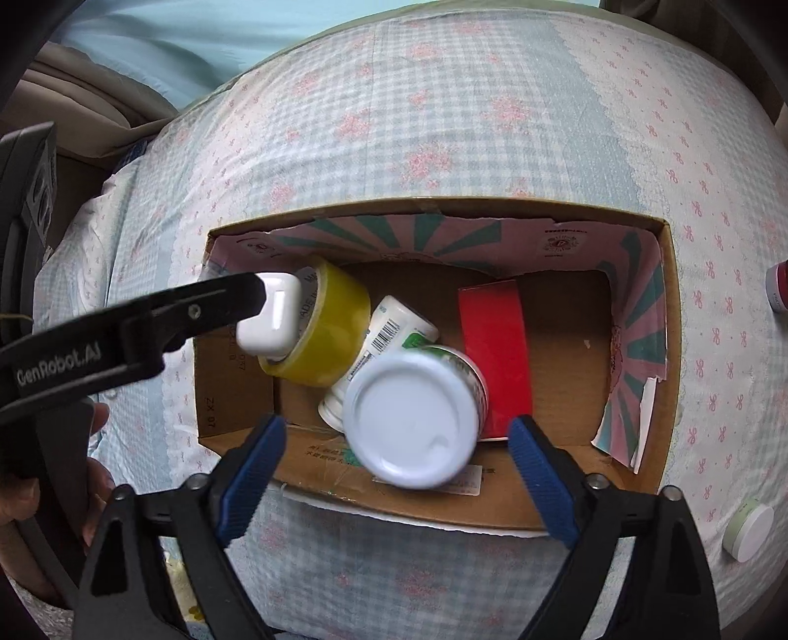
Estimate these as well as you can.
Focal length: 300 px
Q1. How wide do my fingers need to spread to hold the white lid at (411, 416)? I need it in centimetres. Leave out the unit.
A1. 6.8

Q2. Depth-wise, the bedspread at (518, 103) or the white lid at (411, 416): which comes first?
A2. white lid

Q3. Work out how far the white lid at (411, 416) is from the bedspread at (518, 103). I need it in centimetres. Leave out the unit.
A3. 30.9

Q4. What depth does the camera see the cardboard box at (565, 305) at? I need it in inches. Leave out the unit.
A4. 8.0

